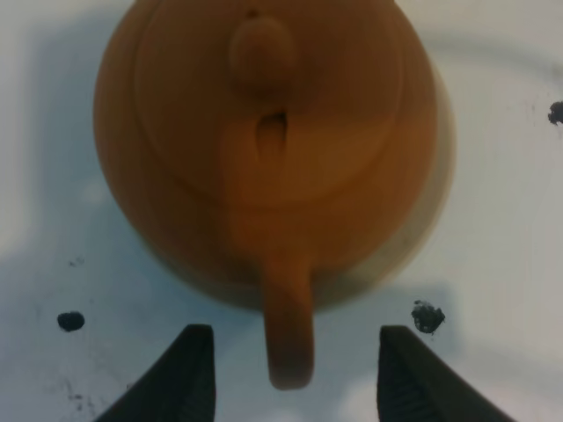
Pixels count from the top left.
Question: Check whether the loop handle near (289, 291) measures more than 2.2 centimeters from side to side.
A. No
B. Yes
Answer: A. No

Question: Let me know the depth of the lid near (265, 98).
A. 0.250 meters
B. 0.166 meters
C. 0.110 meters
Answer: C. 0.110 meters

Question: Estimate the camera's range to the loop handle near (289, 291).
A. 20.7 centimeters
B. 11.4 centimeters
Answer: B. 11.4 centimeters

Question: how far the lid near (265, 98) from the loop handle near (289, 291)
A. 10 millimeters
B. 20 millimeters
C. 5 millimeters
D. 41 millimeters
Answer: D. 41 millimeters

